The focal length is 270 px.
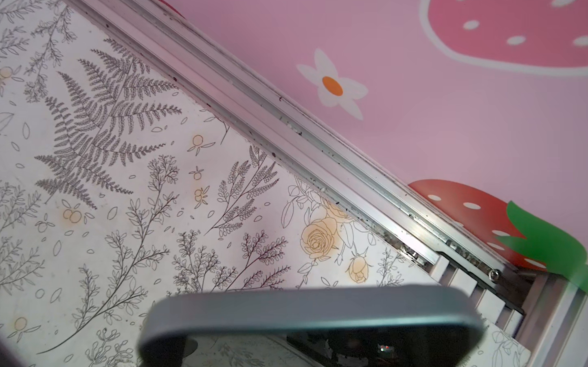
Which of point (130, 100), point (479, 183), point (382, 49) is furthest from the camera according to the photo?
point (130, 100)

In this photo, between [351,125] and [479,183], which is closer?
[479,183]

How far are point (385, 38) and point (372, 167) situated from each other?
0.463ft

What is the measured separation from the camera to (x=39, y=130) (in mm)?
220

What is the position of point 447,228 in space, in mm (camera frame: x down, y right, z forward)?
(41, 151, 267)

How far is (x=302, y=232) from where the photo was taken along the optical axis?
219 mm

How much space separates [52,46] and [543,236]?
40.5 centimetres

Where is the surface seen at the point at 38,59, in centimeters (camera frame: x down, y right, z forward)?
(-9.4, -20.9, 23.0)

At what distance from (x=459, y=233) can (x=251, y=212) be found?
0.205 m

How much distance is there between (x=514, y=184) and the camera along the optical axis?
0.557ft

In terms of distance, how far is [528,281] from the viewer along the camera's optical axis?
270 millimetres

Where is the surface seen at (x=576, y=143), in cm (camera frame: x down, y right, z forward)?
(-1.6, 12.6, 12.3)

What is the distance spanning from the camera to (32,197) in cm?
21.0

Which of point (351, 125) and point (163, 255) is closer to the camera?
point (163, 255)

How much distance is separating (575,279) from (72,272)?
1.283 feet

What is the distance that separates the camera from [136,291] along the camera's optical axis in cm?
20.2

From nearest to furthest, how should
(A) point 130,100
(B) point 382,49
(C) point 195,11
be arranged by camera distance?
(B) point 382,49
(A) point 130,100
(C) point 195,11

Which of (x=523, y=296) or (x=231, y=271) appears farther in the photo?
(x=523, y=296)

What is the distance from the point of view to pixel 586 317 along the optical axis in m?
0.218

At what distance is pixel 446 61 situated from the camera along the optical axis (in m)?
0.132

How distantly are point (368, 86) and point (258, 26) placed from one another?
0.308 ft

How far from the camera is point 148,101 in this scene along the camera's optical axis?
23.0 cm

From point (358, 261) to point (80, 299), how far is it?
0.213 metres
